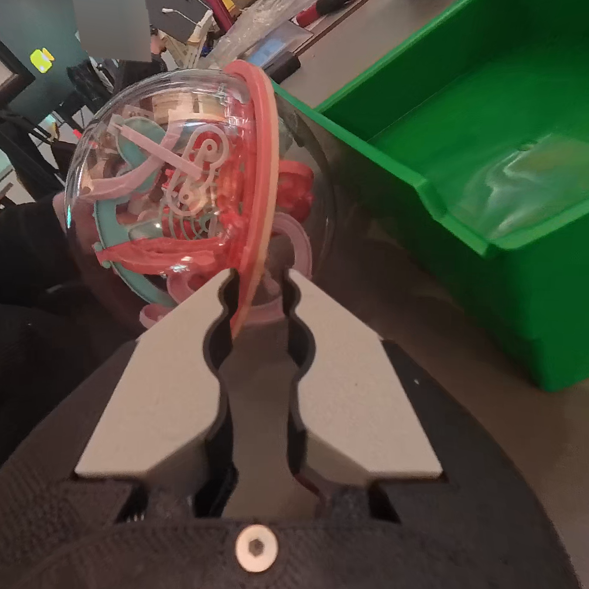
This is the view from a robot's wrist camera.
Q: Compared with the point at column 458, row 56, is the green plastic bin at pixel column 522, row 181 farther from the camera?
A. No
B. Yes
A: A.
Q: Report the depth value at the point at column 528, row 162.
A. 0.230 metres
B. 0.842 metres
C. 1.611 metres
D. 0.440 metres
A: A.
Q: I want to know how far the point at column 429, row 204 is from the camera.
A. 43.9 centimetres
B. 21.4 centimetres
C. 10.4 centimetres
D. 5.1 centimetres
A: C.
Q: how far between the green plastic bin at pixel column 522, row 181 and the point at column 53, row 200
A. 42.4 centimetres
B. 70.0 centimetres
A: A.
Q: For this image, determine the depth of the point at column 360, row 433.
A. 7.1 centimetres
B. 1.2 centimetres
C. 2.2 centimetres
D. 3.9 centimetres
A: A.
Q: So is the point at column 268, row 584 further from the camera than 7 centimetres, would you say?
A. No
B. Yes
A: A.
